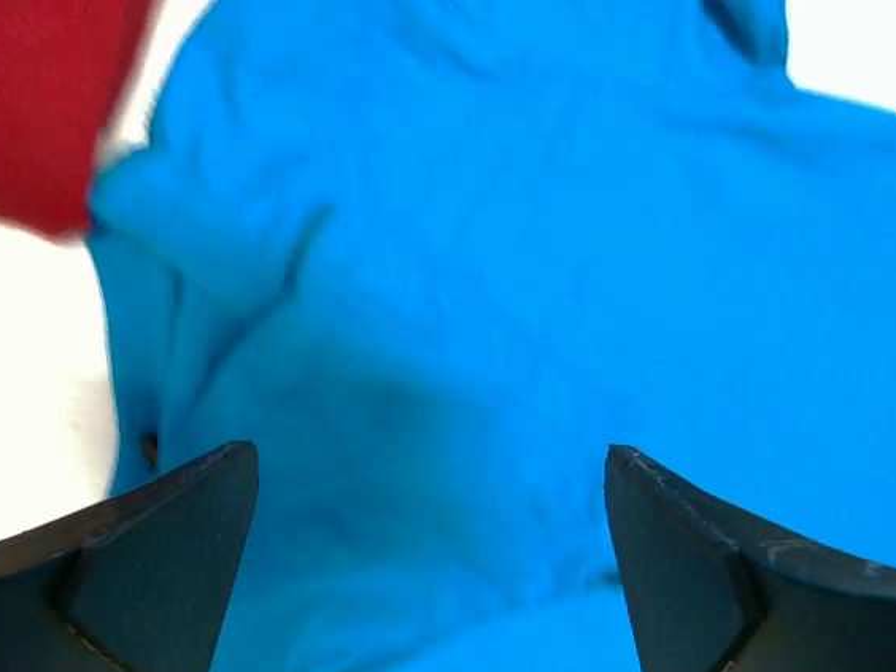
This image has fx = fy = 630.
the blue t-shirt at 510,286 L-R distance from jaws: Right: 3 centimeters.
